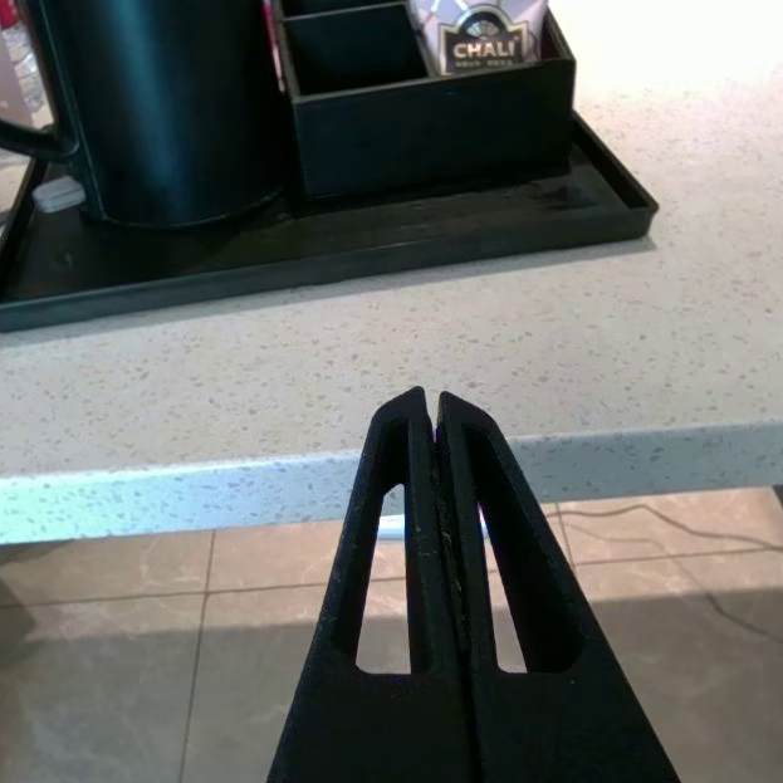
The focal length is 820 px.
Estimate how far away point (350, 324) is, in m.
0.405
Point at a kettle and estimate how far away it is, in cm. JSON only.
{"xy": [167, 133], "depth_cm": 44.3}
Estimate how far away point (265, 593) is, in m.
1.366
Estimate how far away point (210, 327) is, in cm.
41.3
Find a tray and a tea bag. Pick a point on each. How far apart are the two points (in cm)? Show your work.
Tray: pixel (73, 272), depth ≈ 45.6 cm
Tea bag: pixel (492, 42), depth ≈ 47.7 cm
Offset across the image ≈ 27.6 cm
Depth offset = 47.7 - 45.6 = 2.1 cm
Straight-line distance = sqrt(offset across the image^2 + depth offset^2) = sqrt(27.6^2 + 2.1^2) = 27.7 cm
